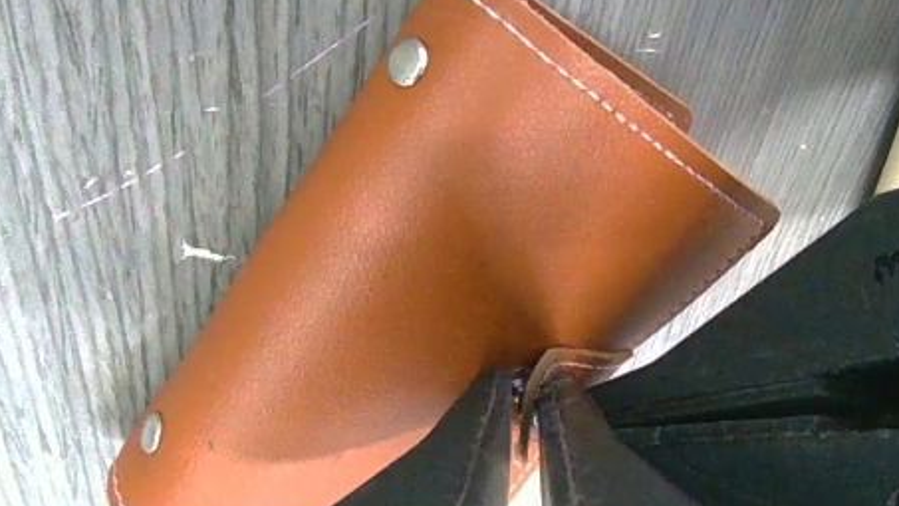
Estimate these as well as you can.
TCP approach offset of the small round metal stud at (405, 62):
1 cm
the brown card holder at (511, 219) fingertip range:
4 cm
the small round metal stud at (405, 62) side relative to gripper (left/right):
Left
